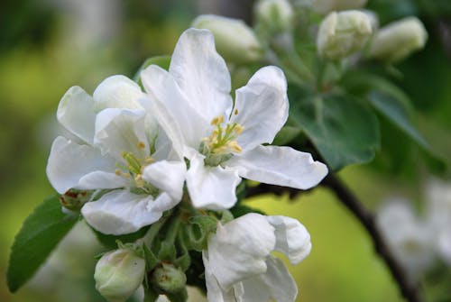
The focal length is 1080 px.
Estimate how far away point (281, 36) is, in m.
0.276
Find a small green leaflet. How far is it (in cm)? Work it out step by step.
Position in the image: (37, 241)
Opposite edges: (8, 287), (60, 205)
Apparent span = sqrt((60 - 8)**2 + (287 - 205)**2) = 97 px
Actual span ~ 2.2 cm
Distance from the camera = focal length * actual span / apparent span = 1080 * 2.2 / 97 = 24.5 cm
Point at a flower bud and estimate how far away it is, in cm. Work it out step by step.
Position in the image: (232, 38)
Opposite edges: (199, 15), (261, 58)
Apparent span = sqrt((261 - 199)**2 + (58 - 15)**2) = 75 px
Actual span ~ 1.8 cm
Distance from the camera = focal length * actual span / apparent span = 1080 * 1.8 / 75 = 25.9 cm
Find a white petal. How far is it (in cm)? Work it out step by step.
Position in the image: (280, 167)
Opposite edges: (228, 160), (326, 173)
Apparent span = sqrt((326 - 228)**2 + (173 - 160)**2) = 99 px
Actual span ~ 2.0 cm
Distance from the camera = focal length * actual span / apparent span = 1080 * 2.0 / 99 = 21.8 cm
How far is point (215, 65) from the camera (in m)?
0.223
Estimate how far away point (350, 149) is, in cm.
24.9
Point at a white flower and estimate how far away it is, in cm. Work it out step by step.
Position in the image: (225, 124)
Opposite edges: (171, 59), (296, 187)
Apparent span = sqrt((296 - 171)**2 + (187 - 59)**2) = 179 px
Actual span ~ 3.6 cm
Distance from the camera = focal length * actual span / apparent span = 1080 * 3.6 / 179 = 21.7 cm
